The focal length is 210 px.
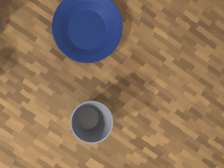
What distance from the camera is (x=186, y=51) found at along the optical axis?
0.517 meters

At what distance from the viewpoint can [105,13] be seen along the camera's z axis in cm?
47.9

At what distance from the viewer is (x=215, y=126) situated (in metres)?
0.520

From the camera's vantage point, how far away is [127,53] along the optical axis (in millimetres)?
492

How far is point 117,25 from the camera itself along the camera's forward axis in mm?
474

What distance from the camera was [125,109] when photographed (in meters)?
0.483

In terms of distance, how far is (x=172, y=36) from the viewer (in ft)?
1.685
